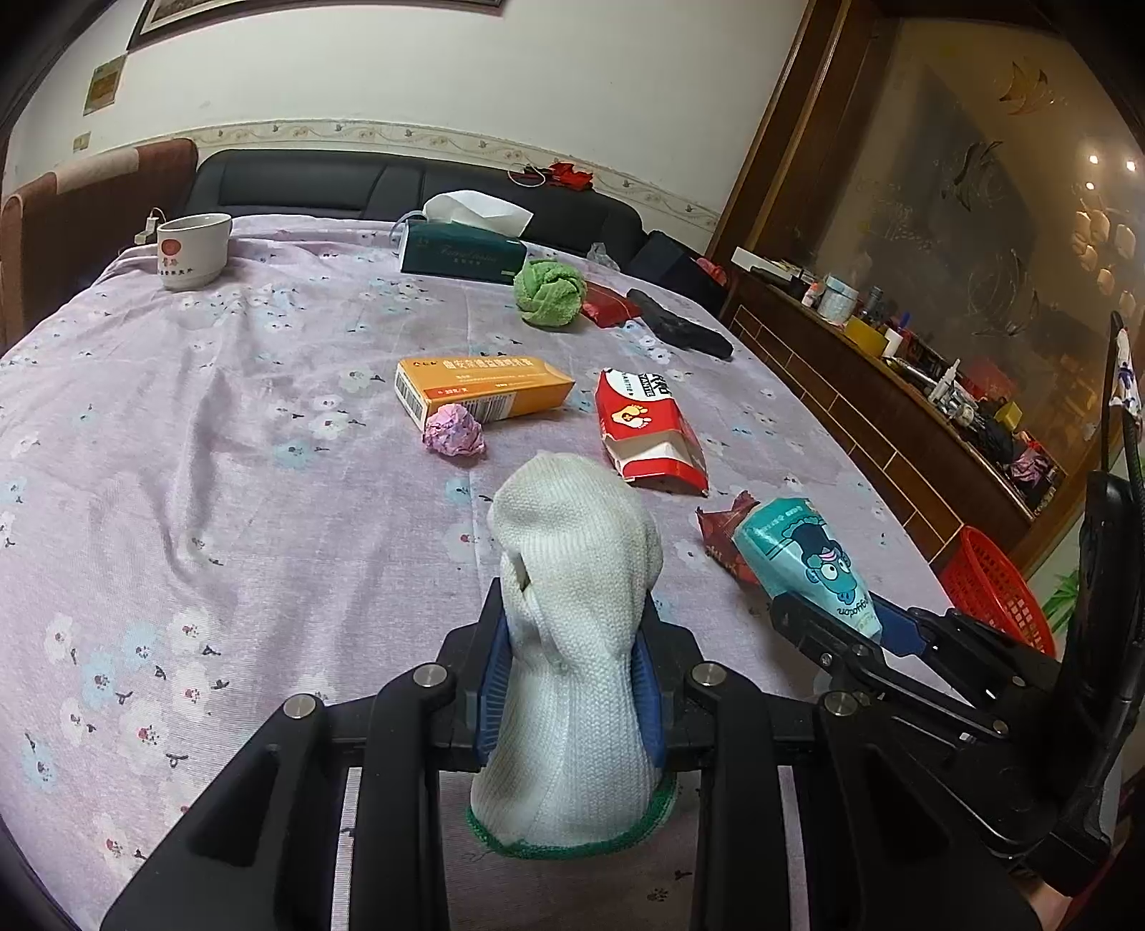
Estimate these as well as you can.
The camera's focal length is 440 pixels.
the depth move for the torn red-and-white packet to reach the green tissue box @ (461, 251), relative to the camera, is farther
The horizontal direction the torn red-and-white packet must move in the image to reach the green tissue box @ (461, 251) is left.
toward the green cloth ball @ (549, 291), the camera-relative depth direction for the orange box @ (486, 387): farther
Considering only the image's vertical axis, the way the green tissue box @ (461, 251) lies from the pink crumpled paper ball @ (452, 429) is up.
